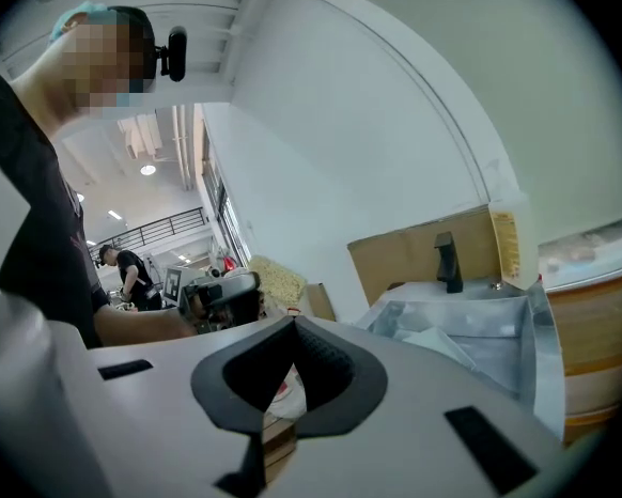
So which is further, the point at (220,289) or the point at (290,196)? The point at (290,196)
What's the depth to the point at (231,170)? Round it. 1.84 m
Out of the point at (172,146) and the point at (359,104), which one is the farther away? The point at (172,146)
